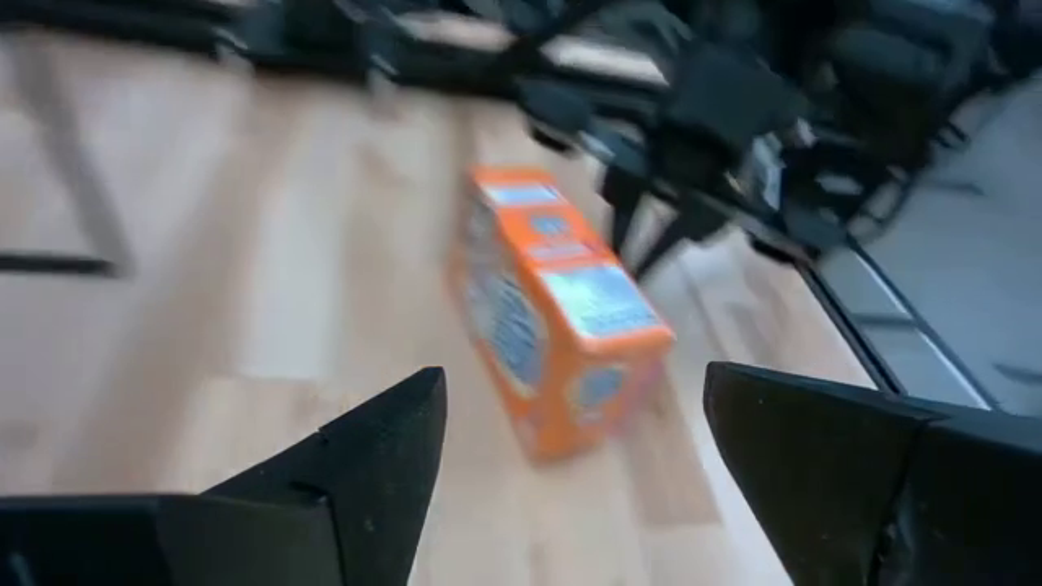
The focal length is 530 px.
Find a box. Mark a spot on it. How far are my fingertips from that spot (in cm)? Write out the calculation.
Where the fingertips would meet: at (574, 390), depth ≈ 11.0 cm
Box: at (554, 310), depth ≈ 20.2 cm
Forward = object depth − fingertip depth = 20.2 − 11.0 = 9.2 cm
Right of the fingertips ≈ 0.1 cm
Down from the fingertips ≈ -1.4 cm
Distance = √(forward² + right² + down²) = √(9.2² + 0.1² + (-1.4)²) = 9.3 cm
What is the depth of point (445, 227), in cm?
33.9
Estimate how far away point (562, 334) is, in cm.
19.9
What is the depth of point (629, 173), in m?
0.28
